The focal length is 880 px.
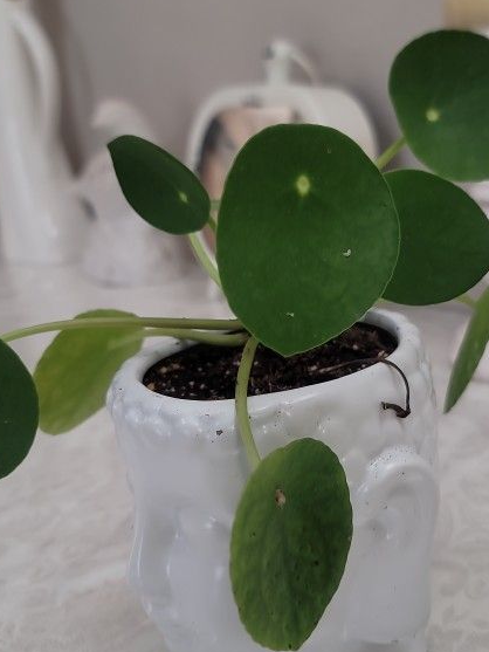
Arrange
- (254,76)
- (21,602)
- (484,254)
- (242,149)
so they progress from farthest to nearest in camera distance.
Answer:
(254,76), (21,602), (484,254), (242,149)

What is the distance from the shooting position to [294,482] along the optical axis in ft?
0.91

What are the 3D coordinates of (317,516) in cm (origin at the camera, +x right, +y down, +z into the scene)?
(2, 6, 28)

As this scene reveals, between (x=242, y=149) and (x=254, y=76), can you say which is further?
(x=254, y=76)

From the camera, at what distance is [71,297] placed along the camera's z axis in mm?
1048

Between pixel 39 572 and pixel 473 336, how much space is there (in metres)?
0.30

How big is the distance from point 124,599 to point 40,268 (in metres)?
0.81

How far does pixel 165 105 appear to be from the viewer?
4.05 ft

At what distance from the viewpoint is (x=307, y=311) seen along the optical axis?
0.28 m

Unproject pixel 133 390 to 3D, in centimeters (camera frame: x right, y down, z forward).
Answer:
(-4, 2, 34)

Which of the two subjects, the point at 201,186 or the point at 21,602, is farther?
the point at 21,602

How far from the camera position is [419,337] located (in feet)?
1.16

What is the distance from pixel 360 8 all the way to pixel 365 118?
0.38 ft

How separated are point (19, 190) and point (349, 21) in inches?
22.0

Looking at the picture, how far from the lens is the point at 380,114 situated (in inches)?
35.1

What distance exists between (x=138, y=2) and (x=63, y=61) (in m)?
0.25

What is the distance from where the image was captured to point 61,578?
0.50 metres

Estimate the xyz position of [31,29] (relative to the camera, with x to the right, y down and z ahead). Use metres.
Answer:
(-0.28, -0.39, 1.20)

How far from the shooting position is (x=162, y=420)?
1.03 ft

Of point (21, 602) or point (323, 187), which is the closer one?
point (323, 187)

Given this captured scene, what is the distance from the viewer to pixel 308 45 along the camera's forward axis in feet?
3.15

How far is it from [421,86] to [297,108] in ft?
1.72

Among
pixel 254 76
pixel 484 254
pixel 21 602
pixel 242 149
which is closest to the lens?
pixel 242 149
